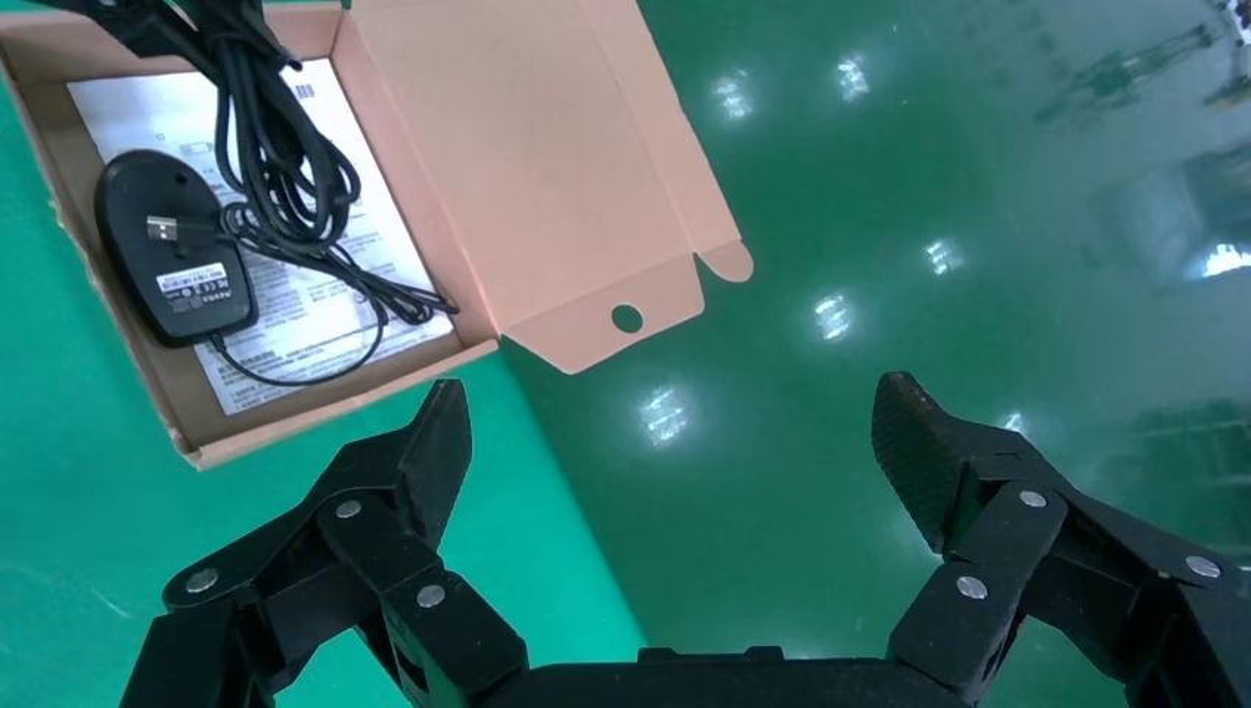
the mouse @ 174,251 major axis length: 11.2 centimetres
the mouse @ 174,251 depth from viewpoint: 35.8 centimetres
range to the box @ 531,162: 44.0 centimetres
